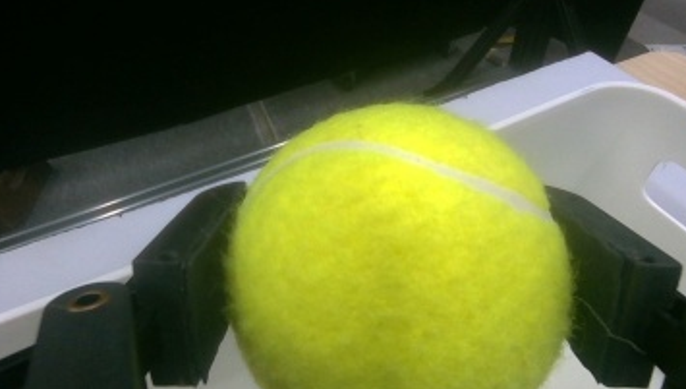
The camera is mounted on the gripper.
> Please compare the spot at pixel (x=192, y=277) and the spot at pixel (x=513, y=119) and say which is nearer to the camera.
spot at pixel (x=192, y=277)
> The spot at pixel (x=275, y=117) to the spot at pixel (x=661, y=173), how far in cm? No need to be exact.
119
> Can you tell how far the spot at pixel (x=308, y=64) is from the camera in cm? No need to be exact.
116
